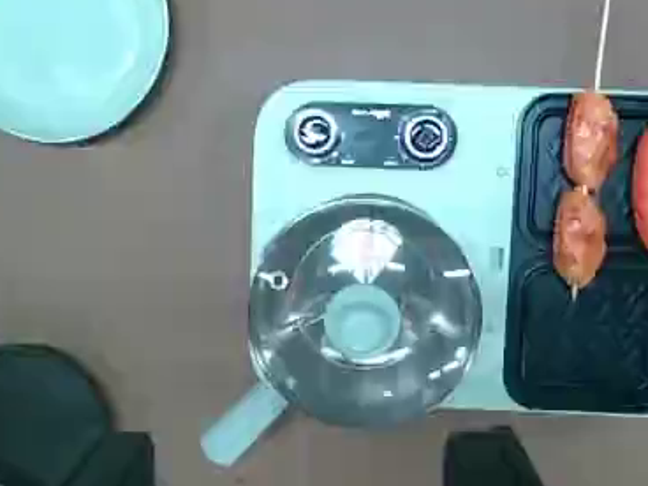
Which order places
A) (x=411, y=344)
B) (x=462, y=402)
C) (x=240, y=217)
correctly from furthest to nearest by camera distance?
(x=240, y=217) → (x=462, y=402) → (x=411, y=344)

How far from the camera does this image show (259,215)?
554 mm

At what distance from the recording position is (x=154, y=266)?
620 millimetres

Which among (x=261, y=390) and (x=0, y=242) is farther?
(x=0, y=242)

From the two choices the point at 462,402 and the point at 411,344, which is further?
the point at 462,402

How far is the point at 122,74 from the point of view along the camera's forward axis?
23.68 inches

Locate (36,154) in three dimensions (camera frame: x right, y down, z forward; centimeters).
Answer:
(-25.9, -8.0, 61.8)

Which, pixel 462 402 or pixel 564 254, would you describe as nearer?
pixel 564 254

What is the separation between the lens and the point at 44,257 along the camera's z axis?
2.058 feet

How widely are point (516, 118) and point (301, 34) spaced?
199 mm

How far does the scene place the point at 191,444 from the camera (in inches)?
25.01

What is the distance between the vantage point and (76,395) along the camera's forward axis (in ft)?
2.060

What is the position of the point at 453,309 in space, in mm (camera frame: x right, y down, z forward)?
(86, 44, 454)

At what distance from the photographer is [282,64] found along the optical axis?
59.3cm

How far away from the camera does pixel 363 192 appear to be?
1.790ft

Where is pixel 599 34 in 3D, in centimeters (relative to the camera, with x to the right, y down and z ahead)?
(23.6, -17.9, 56.9)

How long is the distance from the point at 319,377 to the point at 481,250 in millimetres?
182

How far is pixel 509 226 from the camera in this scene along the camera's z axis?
1.779 ft

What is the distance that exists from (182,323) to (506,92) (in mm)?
345

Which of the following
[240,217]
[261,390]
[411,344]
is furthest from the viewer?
[240,217]

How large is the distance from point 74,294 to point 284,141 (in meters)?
0.248

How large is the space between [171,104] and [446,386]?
1.122 ft

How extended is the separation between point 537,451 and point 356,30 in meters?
0.406
